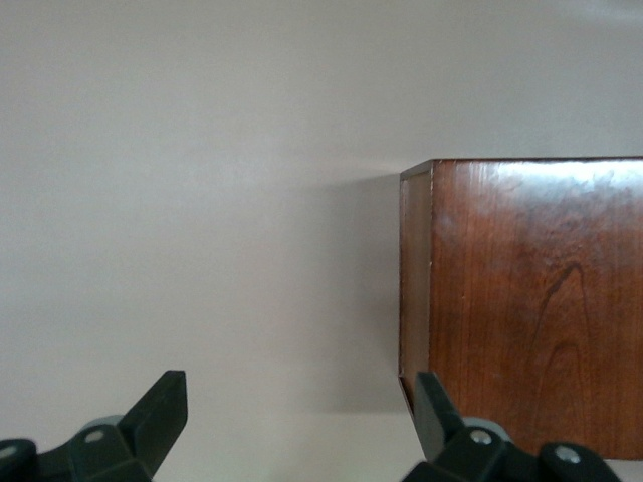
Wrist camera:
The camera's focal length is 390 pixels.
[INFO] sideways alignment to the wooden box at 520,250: 22.3 cm right
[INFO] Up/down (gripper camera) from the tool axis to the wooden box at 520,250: up
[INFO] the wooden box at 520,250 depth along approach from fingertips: 26.0 cm
